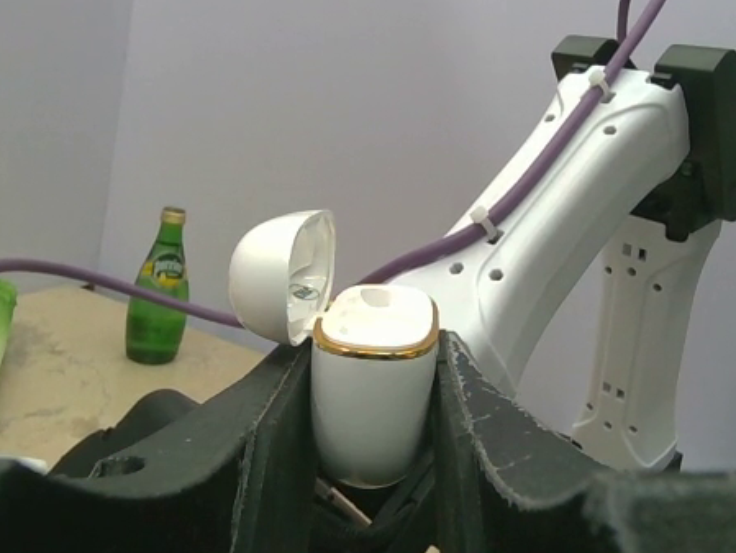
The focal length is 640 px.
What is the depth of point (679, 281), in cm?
39.4
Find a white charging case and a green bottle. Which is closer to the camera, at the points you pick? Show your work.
White charging case: at (374, 350), depth: about 11.6 cm
Green bottle: at (156, 327), depth: about 74.6 cm
Comparison: 11.6 < 74.6
Closer: white charging case
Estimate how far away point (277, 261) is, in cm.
11.9
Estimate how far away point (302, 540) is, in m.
0.109
